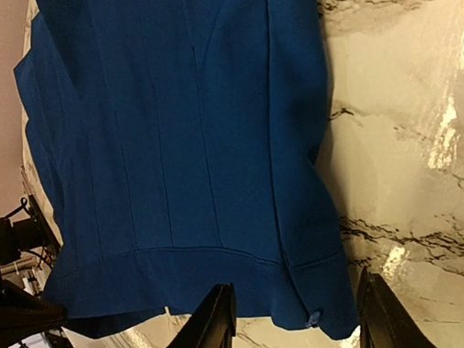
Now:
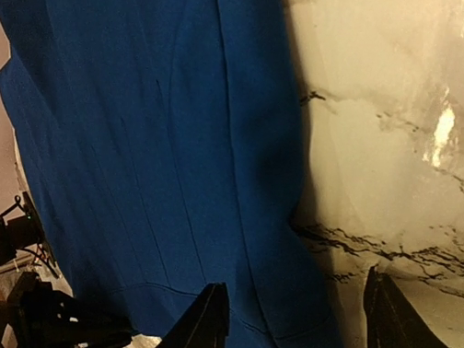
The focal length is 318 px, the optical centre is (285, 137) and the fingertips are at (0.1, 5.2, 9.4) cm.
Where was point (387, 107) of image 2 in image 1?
[402, 121]
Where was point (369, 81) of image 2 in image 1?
[389, 101]
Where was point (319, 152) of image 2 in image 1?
[347, 155]
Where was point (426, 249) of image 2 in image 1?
[432, 234]
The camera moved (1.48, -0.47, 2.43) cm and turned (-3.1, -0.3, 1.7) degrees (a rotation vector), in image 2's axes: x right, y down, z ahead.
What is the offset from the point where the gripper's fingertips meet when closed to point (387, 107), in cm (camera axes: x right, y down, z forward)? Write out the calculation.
In image 1: (402, 121)
Lens distortion: too large to triangulate
Estimated depth ≈ 8.7 cm
Right of the camera = (x - centre x) × depth / focal length = (387 - 285) × 8.7 / 318 = 2.8 cm
Down from the camera = (y - centre y) × depth / focal length = (107 - 137) × 8.7 / 318 = -0.8 cm
From the fingertips = (right, down, depth) - fingertips = (2.8, -0.8, 8.7) - (0.1, 5.2, 9.4) = (2.7, -6.0, -0.7) cm
If I closed now, would that point be between the fingertips? no
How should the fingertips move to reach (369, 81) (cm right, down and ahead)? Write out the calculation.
In image 1: (389, 101)
Lens distortion: too large to triangulate
Estimated depth ≈ 8.9 cm
Right of the camera ≈ 2.5 cm
Down from the camera ≈ -1.6 cm
From the fingertips = (right, down, depth) - fingertips = (2.5, -1.6, 8.9) - (0.1, 5.2, 9.4) = (2.4, -6.8, -0.5) cm
If I closed now, would that point be between the fingertips? no
